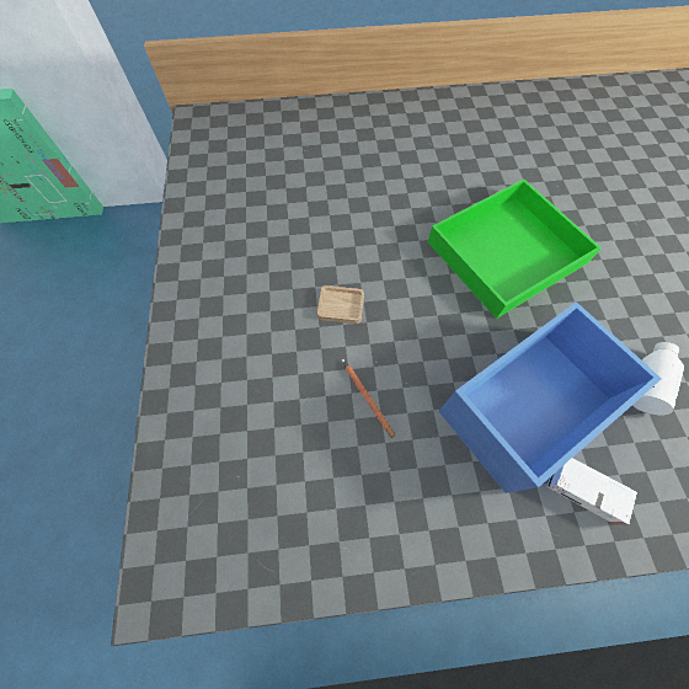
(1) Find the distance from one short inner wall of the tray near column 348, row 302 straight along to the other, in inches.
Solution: 2.6
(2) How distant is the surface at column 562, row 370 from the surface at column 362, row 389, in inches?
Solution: 12.7
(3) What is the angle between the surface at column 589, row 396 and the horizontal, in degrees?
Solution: 0
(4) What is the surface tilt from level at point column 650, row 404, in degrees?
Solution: 90
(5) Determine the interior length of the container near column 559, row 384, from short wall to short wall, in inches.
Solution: 8.6
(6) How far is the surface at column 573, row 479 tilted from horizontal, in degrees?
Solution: 0
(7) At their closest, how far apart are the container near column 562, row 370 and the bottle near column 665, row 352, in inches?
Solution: 0.5
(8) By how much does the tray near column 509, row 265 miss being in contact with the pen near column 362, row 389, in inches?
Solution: 10.3
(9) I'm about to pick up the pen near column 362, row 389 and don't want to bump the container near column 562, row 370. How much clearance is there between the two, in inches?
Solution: 3.0
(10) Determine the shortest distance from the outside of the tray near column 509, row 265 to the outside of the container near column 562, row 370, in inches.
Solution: 2.5
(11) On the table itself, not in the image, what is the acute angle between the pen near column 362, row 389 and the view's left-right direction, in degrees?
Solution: 58
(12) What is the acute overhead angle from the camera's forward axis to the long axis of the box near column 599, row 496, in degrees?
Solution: 59
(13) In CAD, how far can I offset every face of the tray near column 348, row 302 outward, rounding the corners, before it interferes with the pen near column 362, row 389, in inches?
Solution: 2.7
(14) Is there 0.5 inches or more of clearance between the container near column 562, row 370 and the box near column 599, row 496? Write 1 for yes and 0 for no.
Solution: 0
